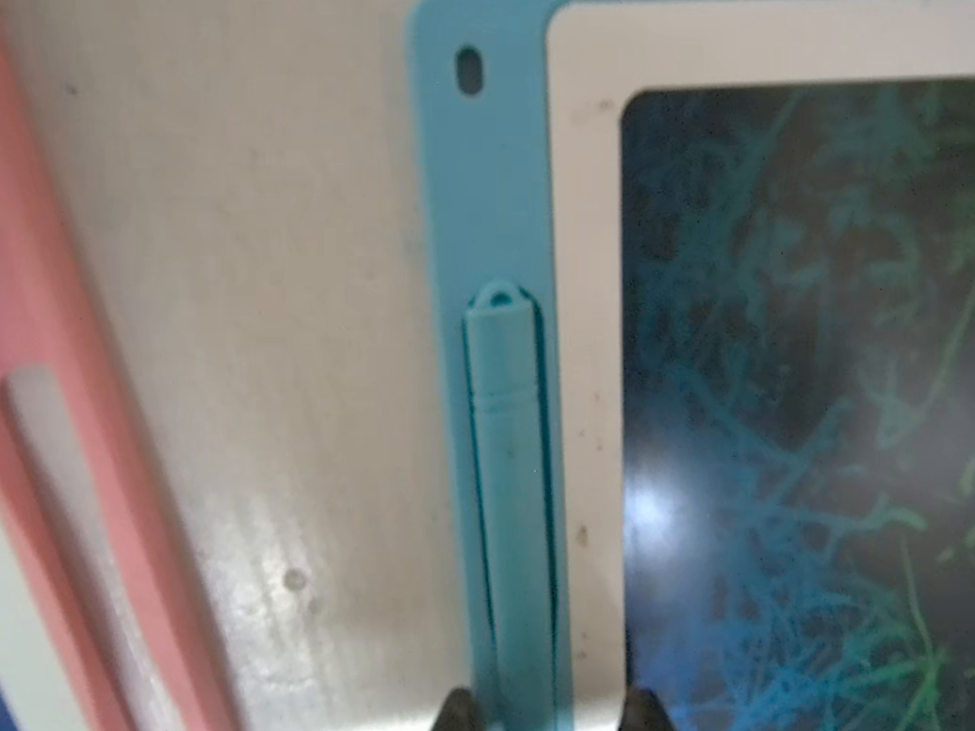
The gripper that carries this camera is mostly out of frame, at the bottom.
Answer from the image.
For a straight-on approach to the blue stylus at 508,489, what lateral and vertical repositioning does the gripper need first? left by 0.006m; up by 0.038m
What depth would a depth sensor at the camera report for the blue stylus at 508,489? 0.081m
